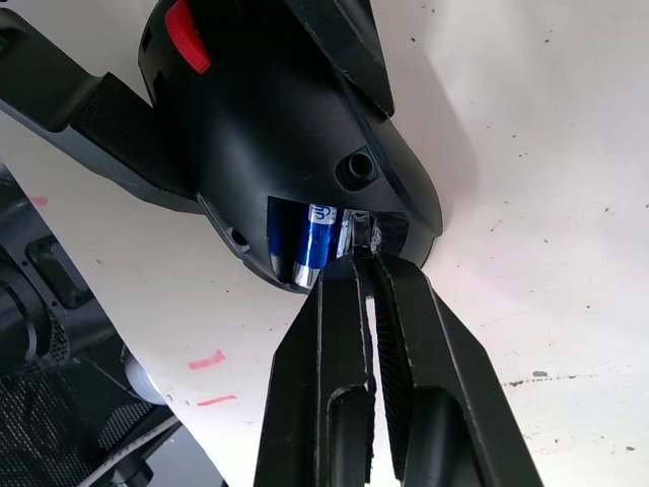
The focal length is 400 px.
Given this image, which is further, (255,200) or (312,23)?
(255,200)

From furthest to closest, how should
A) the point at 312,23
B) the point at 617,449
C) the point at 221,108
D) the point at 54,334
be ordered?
the point at 54,334 > the point at 617,449 > the point at 221,108 > the point at 312,23

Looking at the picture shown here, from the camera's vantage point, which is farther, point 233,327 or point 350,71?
point 233,327

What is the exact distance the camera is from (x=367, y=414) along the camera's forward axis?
0.196 feet

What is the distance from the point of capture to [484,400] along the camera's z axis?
0.06 metres

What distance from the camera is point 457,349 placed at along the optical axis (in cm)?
6.5

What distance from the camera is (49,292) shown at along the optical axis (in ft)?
0.96

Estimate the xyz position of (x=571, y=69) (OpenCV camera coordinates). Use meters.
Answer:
(0.061, -0.042, 0.096)

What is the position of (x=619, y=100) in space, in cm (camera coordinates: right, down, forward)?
(7.2, -3.4, 9.5)

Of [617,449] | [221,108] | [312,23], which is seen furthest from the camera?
[617,449]

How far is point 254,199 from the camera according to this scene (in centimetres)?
10.2

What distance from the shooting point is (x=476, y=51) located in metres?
0.10

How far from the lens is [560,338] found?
4.77 inches

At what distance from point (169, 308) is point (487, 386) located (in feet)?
0.46

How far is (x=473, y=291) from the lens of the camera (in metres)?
0.12

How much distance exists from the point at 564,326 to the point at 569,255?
0.02 metres

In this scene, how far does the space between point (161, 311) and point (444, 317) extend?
0.13 m

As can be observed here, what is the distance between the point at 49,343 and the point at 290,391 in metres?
0.32

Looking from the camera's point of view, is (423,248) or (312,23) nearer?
(312,23)

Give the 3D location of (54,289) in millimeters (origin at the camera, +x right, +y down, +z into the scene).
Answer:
(-199, 37, 294)

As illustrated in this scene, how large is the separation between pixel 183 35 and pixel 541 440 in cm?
16.7

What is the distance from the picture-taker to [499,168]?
0.358 ft

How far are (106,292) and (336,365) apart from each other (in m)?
0.15
